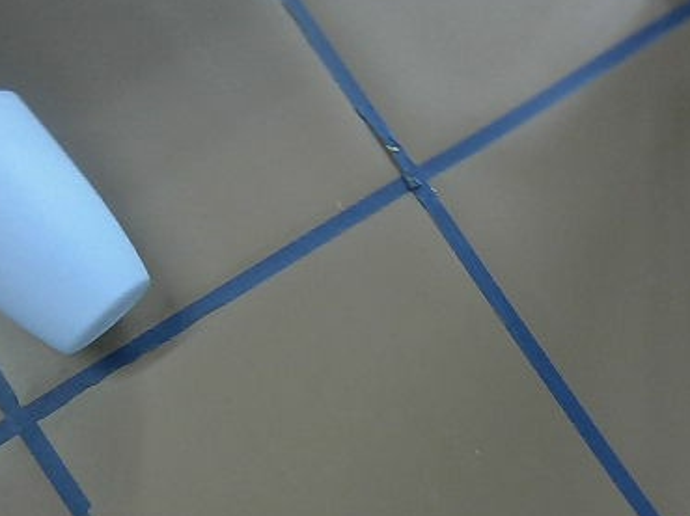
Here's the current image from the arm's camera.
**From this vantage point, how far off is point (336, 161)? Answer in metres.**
0.476 m

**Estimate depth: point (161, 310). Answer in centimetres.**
44.3 cm

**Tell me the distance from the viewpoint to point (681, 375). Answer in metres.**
0.477 m

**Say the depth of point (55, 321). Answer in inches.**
15.1 in

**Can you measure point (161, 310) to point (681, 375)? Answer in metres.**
0.285 m

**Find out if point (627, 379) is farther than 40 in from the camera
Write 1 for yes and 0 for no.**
0

